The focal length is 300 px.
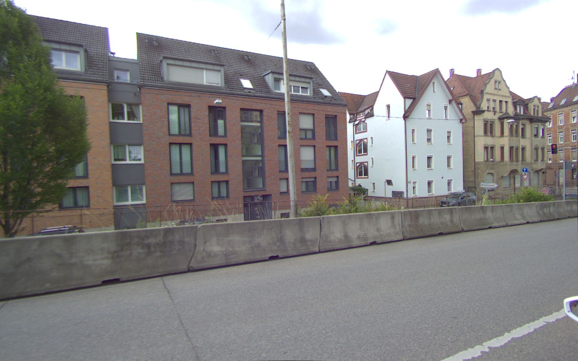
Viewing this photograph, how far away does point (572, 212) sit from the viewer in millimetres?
15093

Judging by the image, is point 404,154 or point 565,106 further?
point 565,106

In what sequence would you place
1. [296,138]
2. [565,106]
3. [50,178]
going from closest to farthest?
[50,178] → [296,138] → [565,106]

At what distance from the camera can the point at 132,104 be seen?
20900mm

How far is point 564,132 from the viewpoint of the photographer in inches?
2300

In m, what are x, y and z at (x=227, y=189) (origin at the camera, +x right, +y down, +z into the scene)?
(-4.96, 0.48, 23.18)

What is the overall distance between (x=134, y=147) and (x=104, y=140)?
2097 millimetres

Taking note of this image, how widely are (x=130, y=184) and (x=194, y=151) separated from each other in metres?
4.94

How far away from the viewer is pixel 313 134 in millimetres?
26964

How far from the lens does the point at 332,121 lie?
28227 mm

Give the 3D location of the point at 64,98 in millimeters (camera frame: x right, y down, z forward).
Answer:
(-6178, -2201, 8070)

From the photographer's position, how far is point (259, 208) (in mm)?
25276

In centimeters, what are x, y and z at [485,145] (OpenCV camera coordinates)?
(2593, -477, 3955)

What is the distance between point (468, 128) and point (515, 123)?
792 centimetres

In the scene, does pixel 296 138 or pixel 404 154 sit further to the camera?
pixel 404 154

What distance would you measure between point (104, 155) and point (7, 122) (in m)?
12.8

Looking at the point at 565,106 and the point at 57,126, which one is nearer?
the point at 57,126

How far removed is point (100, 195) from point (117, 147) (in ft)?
11.3

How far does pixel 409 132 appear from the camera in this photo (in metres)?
32.5

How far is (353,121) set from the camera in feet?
128

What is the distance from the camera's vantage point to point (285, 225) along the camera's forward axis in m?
6.80

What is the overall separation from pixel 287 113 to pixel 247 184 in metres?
19.7

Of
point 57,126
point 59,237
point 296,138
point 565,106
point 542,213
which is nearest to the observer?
point 57,126
